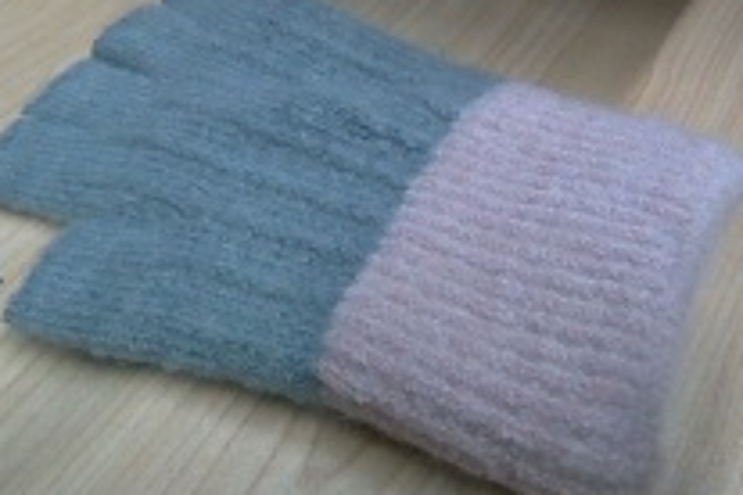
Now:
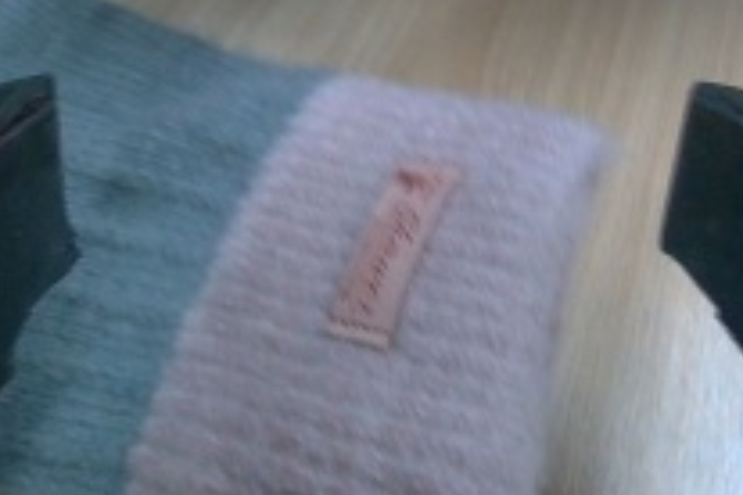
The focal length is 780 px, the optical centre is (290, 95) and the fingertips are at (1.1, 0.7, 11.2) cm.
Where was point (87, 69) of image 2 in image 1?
[264, 39]
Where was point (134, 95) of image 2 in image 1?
[308, 65]
